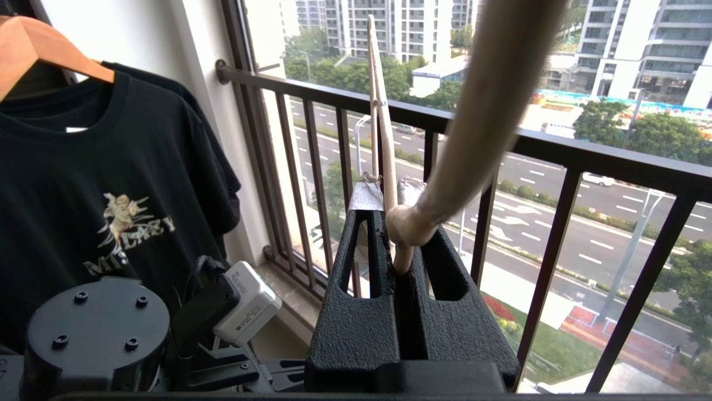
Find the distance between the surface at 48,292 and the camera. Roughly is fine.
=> Approximately 19 in.
